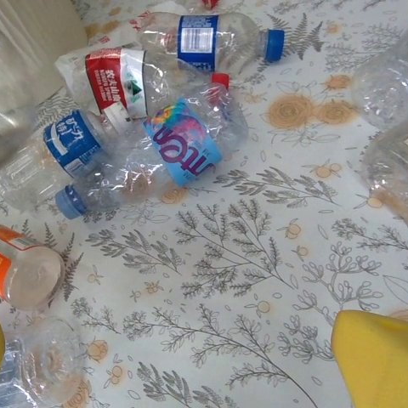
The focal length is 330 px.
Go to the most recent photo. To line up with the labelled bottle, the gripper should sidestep left.
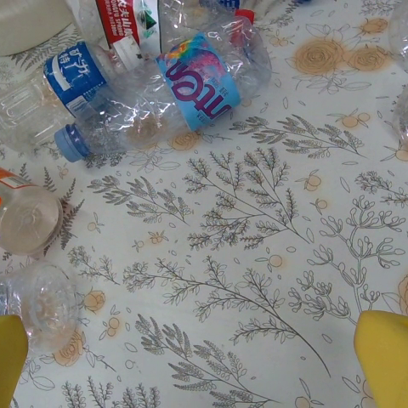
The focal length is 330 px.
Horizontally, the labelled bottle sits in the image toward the left.
